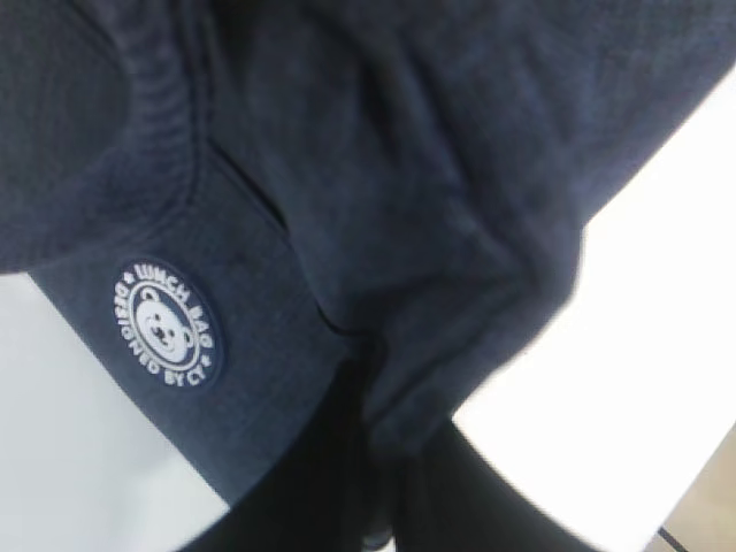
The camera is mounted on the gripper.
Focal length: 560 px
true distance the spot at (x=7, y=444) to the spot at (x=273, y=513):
0.159 m.
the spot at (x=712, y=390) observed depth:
0.238 m.
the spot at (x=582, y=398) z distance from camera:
0.226 m.
